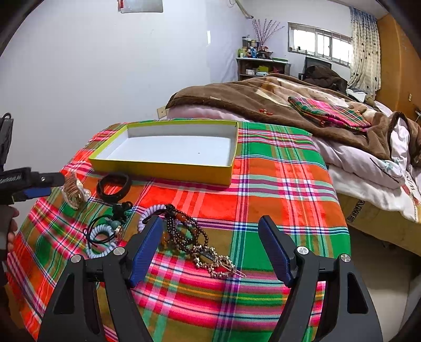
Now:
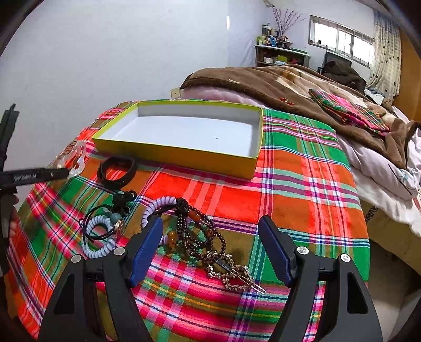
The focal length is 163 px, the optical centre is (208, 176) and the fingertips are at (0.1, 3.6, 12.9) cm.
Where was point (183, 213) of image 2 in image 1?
[172, 215]
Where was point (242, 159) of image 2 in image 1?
[220, 168]
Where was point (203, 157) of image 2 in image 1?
[187, 170]
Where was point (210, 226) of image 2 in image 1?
[195, 225]
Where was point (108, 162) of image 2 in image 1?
[105, 179]
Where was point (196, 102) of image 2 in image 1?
[180, 122]
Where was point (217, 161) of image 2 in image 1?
[199, 172]
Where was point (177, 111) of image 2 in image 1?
[163, 131]
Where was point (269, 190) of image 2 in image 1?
[244, 193]
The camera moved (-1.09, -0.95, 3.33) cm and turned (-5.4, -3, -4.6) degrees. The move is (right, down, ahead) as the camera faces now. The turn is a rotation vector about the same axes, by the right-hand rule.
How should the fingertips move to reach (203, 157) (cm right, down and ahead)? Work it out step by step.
Match in image 1: (187, 170)
Lens distortion: small
With the camera's turn undone = (187, 170) rotated by (5.4, 3, 4.6) degrees = (197, 153)
Parallax in x = 197 - 203 = -6 px, too small to triangulate
Estimated depth ~ 18.6 cm
Right of the camera = (x - centre x) * depth / focal length = (203 - 208) * 18.6 / 163 = -0.6 cm
Down from the camera = (y - centre y) * depth / focal length = (157 - 176) * 18.6 / 163 = -2.2 cm
From the fingertips = (right, down, depth) - fingertips = (-0.6, -2.2, 18.6) - (0.1, 3.6, 12.9) = (-0.7, -5.8, 5.7) cm
Is that point where the fingertips would close? no
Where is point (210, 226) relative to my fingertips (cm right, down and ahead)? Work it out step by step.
Match in image 1: (195, 225)
Lens distortion: small
With the camera's turn undone = (195, 225) rotated by (5.4, 3, 4.6) degrees = (201, 208)
Parallax in y = 208 - 226 = -18 px
Pixels from centre = 208 - 176 = 32 px
Depth = (focal length * move down - pixels from centre * move ahead) / parallax = (163 * (-0.95) - 32 * 3.33) / (-18) = (-154.85 - 106.56) / (-18) = -261.41 / (-18) = 14.5 cm
Right of the camera = (x - centre x) * depth / focal length = (210 - 208) * 14.5 / 163 = 0.2 cm
Down from the camera = (y - centre y) * depth / focal length = (226 - 176) * 14.5 / 163 = 4.4 cm
From the fingertips = (right, down, depth) - fingertips = (0.2, 4.4, 14.5) - (0.1, 3.6, 12.9) = (0.1, 0.8, 1.6) cm
Is that point where the fingertips would close? maybe
